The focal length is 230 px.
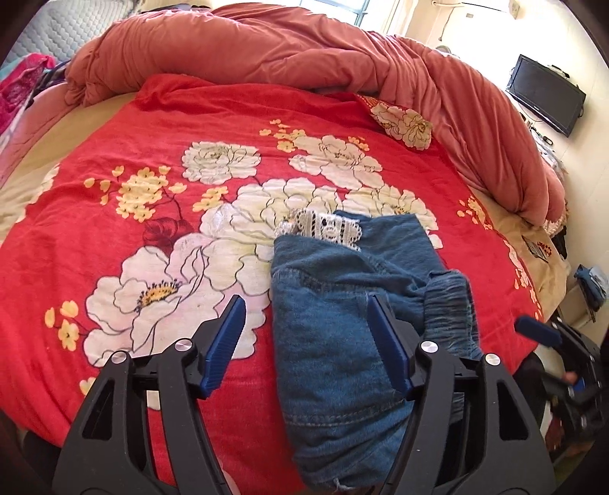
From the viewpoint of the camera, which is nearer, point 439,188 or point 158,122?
point 158,122

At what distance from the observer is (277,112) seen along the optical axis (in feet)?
1.411

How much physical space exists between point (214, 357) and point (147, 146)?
335 millimetres

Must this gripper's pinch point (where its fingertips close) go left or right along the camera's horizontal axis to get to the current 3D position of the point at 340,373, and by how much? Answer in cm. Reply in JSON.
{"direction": "right", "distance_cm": 2.0}

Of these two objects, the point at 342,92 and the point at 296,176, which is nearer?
the point at 296,176

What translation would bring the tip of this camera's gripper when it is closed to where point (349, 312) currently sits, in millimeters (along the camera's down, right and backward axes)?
(10, 30, -16)

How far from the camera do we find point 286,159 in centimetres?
32.5

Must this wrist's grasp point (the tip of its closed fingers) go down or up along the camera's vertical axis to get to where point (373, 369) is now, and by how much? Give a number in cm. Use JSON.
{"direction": "down", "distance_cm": 3.6}

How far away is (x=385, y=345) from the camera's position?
0.280 feet

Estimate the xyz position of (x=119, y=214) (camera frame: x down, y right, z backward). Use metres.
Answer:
(-0.031, -0.195, -0.191)

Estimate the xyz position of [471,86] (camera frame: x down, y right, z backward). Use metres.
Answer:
(-0.419, 0.447, -0.398)

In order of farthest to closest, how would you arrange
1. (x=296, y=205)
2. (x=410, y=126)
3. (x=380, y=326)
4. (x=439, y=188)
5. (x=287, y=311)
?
(x=410, y=126) → (x=439, y=188) → (x=296, y=205) → (x=287, y=311) → (x=380, y=326)

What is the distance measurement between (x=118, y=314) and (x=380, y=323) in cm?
17.6

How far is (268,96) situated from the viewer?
0.434 m

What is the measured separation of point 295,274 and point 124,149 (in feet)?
1.035

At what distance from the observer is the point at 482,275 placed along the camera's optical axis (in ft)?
0.852

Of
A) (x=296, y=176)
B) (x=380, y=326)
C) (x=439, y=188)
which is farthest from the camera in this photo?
(x=439, y=188)

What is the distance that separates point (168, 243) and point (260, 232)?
0.292ft

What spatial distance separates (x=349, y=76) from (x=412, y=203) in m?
0.359

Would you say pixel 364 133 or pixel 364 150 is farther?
pixel 364 133

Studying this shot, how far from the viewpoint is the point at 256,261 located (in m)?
0.196

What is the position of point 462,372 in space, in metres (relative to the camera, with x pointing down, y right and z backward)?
(0.046, 0.056, -0.060)

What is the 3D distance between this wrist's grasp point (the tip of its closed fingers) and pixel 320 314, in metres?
0.017

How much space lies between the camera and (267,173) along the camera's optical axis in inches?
11.57

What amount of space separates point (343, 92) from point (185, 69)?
1.303 feet

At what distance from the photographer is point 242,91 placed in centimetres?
41.5

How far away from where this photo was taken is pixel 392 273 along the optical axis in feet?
0.590
